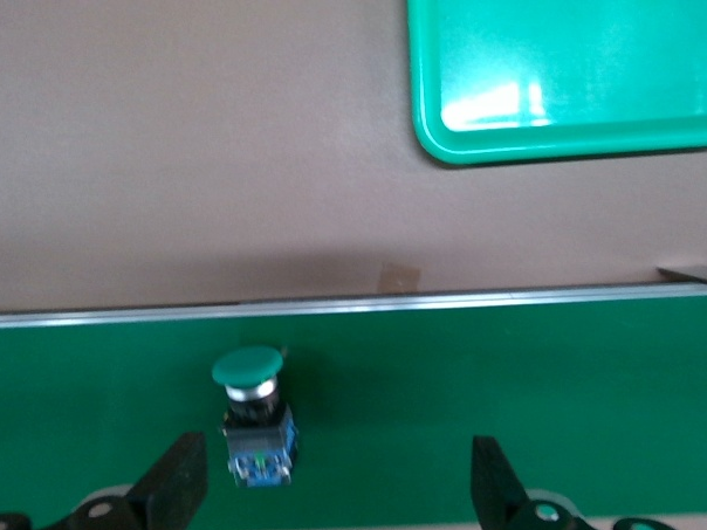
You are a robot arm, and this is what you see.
To bring the tool in line with the green button at pixel <255, 415>, nudge it left.
Moving straight along its axis, the tool tip reaches the level of the green button at pixel <255, 415> after 8.0 cm.
